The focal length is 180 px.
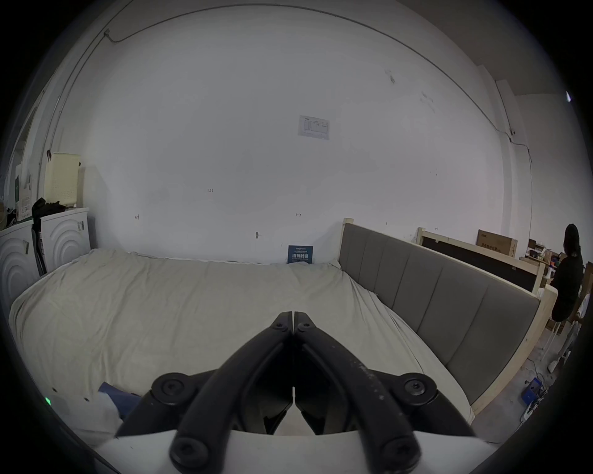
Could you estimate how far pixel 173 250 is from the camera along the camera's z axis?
3.556ft

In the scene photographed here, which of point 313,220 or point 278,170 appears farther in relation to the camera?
point 313,220

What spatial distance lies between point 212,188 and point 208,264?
1.634 ft

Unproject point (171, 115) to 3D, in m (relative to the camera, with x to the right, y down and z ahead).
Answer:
(-0.927, -0.909, 0.871)

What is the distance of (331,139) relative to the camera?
112.5cm

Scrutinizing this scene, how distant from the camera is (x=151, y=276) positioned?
0.691 m

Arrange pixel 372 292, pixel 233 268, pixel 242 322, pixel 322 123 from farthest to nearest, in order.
pixel 322 123 > pixel 233 268 > pixel 372 292 > pixel 242 322

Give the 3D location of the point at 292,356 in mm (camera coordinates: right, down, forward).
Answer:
(-2, 65, 81)

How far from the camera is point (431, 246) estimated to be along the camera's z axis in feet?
4.165

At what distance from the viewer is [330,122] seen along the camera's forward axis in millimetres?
1094

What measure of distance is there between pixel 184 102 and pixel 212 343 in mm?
1513

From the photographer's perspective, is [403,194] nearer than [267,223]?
No

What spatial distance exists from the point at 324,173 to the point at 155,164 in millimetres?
1247

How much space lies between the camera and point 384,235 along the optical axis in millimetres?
730

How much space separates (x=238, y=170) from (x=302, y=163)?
436 mm

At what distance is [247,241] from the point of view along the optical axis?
1173mm

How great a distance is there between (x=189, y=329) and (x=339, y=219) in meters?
1.129

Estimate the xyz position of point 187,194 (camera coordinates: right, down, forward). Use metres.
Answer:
(-0.751, -0.295, 1.033)

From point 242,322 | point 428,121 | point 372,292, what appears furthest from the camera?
point 428,121

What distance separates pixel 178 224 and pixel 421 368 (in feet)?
4.842

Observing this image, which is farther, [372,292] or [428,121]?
[428,121]

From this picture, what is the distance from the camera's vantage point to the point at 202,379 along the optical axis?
50 millimetres

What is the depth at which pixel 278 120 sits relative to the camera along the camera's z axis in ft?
3.400
